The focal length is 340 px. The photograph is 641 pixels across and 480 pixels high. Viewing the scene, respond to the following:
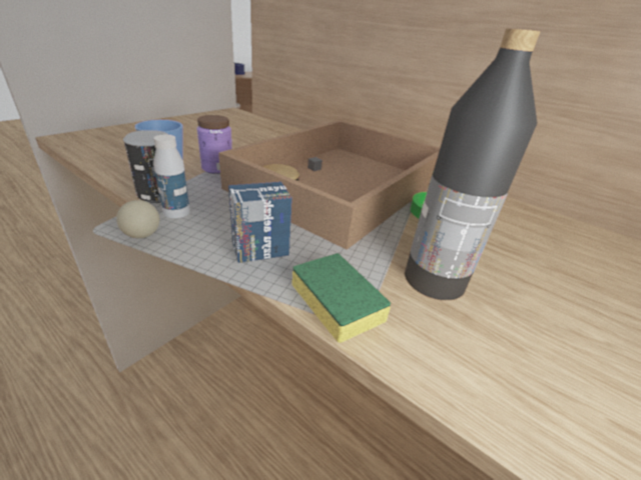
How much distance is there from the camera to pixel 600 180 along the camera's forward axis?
0.740 metres

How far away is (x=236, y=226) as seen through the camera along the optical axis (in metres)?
0.452

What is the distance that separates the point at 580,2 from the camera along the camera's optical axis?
65.5 centimetres

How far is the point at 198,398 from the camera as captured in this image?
1262 mm

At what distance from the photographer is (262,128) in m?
1.049

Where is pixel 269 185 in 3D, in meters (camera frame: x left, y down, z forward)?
(0.072, -0.077, 0.482)

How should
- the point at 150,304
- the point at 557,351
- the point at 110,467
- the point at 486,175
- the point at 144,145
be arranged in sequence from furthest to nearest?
1. the point at 150,304
2. the point at 110,467
3. the point at 144,145
4. the point at 557,351
5. the point at 486,175

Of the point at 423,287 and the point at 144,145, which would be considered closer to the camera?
the point at 423,287

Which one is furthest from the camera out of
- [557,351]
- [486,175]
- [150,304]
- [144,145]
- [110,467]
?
[150,304]

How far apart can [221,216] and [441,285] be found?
37.3 cm

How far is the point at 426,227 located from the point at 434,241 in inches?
0.80

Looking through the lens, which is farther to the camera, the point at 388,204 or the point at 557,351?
the point at 388,204

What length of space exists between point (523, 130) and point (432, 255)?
6.71 inches

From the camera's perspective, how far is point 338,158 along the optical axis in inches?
34.35

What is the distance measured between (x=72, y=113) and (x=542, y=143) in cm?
114.6

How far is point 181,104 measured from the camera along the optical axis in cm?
108.0

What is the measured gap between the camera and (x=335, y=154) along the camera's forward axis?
89.6 centimetres

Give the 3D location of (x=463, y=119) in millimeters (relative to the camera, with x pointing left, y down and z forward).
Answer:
(-147, -124, 351)

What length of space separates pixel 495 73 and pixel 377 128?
2.341 ft

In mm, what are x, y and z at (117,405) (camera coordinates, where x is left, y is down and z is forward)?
(723, 591, 1215)

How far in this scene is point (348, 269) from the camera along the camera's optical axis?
1.456 ft

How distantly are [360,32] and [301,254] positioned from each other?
750mm
